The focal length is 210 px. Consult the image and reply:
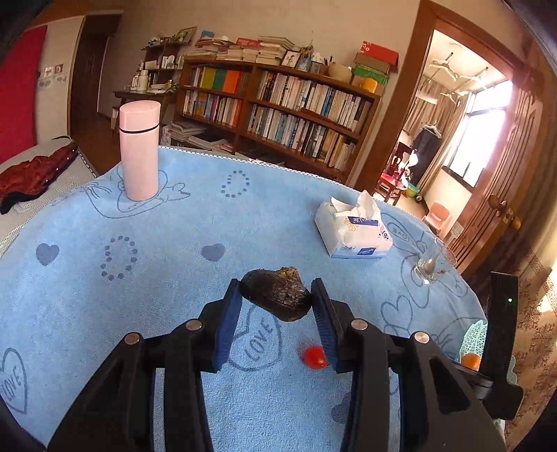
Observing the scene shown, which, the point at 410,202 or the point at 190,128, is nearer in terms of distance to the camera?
the point at 190,128

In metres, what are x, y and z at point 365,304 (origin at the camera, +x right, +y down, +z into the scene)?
(0.125, 0.105, 0.271)

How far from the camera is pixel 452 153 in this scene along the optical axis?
9.692 ft

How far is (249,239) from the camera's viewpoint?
12.12 inches

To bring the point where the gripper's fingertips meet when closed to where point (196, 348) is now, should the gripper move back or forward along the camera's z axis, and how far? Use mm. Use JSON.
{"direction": "back", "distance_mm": 67}

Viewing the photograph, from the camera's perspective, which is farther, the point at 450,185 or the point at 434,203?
the point at 450,185

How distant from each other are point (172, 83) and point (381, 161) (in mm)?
2163

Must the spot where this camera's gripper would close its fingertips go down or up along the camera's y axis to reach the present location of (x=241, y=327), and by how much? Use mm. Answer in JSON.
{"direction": "down", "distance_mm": 68}

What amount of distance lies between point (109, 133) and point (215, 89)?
203.3 centimetres

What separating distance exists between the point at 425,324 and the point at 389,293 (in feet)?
0.297

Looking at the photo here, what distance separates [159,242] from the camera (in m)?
0.249

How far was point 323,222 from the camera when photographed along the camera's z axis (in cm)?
35.2

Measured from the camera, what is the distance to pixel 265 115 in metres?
1.301

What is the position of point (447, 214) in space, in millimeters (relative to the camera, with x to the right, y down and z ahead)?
(2288, -205, 2179)

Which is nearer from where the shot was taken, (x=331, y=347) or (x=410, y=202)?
(x=331, y=347)

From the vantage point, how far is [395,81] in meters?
0.933

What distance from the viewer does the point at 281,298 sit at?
10.3 centimetres

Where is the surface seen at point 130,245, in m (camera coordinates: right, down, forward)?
(-0.183, 0.021, 0.224)

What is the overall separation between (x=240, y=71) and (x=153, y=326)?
1.659 metres

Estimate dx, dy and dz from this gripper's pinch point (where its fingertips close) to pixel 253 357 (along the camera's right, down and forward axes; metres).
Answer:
(-0.023, 0.093, 0.055)

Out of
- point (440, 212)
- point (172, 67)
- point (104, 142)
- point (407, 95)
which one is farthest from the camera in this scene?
point (440, 212)

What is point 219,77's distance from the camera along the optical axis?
1.342m

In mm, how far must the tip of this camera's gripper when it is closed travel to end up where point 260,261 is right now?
153

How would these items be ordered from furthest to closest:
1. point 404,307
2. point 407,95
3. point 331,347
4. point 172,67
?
point 172,67, point 407,95, point 404,307, point 331,347

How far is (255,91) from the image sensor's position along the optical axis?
4.101 feet

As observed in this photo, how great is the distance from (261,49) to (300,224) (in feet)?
4.346

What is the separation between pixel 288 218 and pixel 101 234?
299 mm
